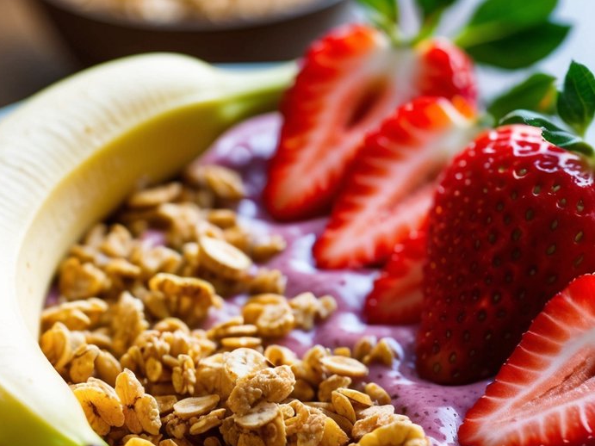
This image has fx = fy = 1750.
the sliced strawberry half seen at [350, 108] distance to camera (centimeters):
37.3
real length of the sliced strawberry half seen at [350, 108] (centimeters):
5.0
